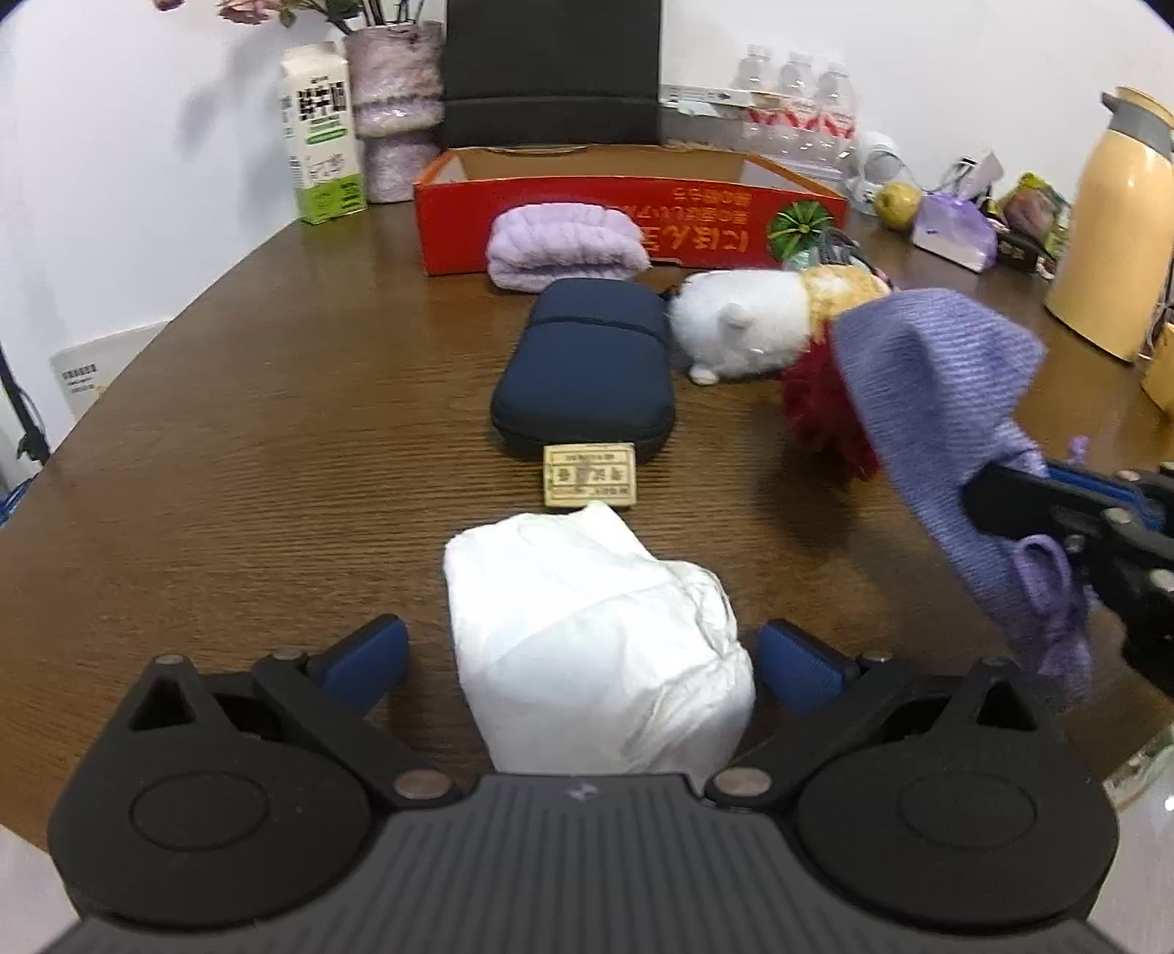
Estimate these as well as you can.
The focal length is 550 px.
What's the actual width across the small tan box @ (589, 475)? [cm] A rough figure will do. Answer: I'd estimate 2 cm.
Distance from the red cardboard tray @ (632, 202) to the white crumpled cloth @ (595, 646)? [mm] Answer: I'd say 317 mm.
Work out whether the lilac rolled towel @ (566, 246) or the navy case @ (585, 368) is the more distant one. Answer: That's the lilac rolled towel.
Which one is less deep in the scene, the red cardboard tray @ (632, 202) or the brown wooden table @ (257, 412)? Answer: Looks like the brown wooden table.
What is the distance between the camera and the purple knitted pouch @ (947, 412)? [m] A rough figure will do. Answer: 0.11 m, roughly.
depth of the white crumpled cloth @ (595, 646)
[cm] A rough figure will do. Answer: The depth is 14 cm.
